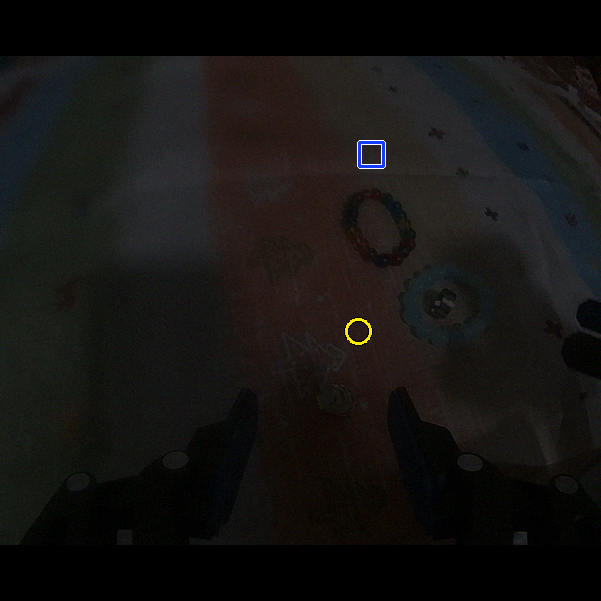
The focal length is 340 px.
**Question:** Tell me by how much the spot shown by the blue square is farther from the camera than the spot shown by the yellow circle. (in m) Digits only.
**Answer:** 0.087

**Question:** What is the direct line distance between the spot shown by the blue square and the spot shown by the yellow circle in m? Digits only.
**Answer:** 0.176

